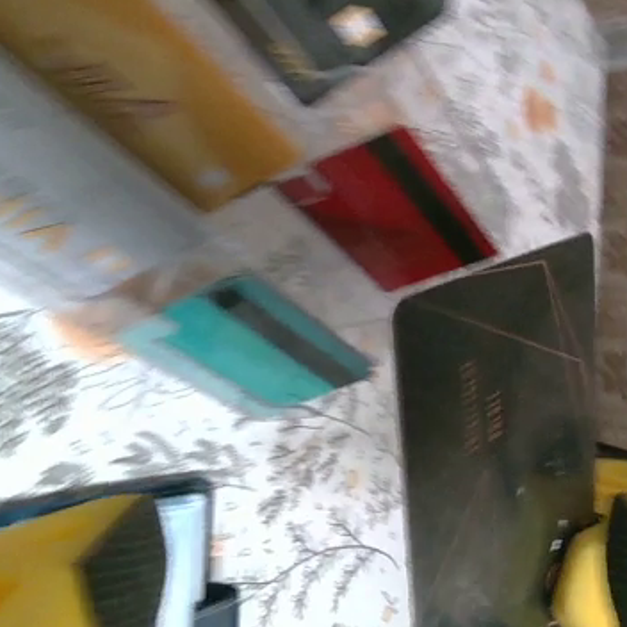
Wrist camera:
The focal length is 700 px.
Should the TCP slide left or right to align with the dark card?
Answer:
right
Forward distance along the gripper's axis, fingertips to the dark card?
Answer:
approx. 15 mm
